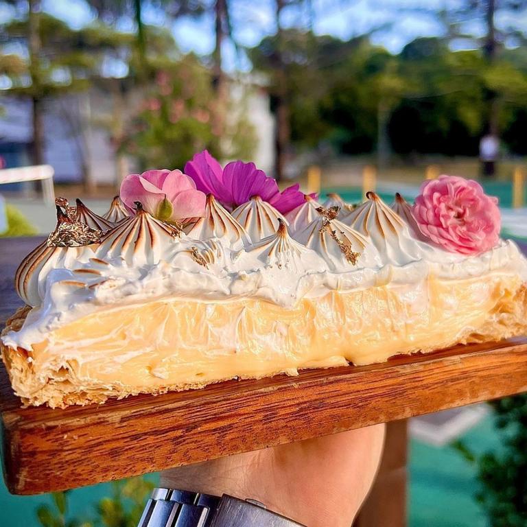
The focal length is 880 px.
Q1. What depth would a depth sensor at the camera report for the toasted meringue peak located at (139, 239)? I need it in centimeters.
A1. about 31.3 centimeters

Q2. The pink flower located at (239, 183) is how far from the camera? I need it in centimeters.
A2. about 37.9 centimeters

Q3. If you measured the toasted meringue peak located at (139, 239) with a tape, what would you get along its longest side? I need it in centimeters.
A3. about 3.0 centimeters

